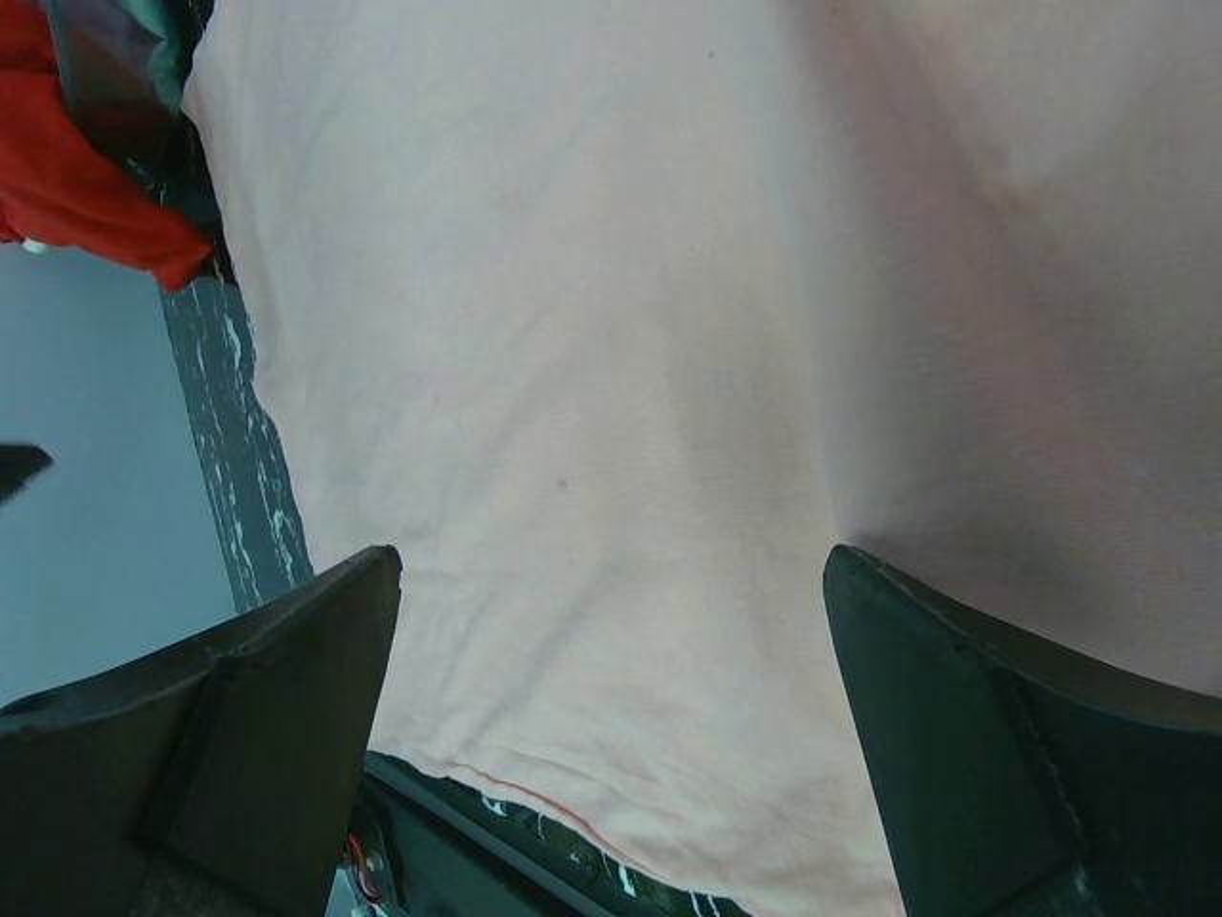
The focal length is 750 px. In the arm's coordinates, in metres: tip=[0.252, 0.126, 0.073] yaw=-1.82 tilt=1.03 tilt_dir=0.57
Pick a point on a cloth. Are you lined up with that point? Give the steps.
Cloth: pixel (676, 297)
Going straight down, the gripper lands at: (800, 504)
Gap right in the image ≈ -0.043 m
Gap up in the image ≈ 0.050 m
Image right, in the arm's axes = (cos(yaw), sin(yaw)) = (cos(-1.82), sin(-1.82)) = (-0.247, -0.969)
Image up, in the arm's axes = (-sin(yaw), cos(yaw)) = (0.969, -0.247)
Move = gap right × image right + gap up × image up = -0.043 × (-0.247, -0.969) + 0.050 × (0.969, -0.247) = (0.059, 0.029) m
Goal = tip + move = (0.252, 0.126) + (0.059, 0.029) = (0.311, 0.155) m
Length of the move = √(0.059² + 0.029²) = 0.066 m
Lined up (within 0.02 m)? 0.066 ≥ 0.02, so no
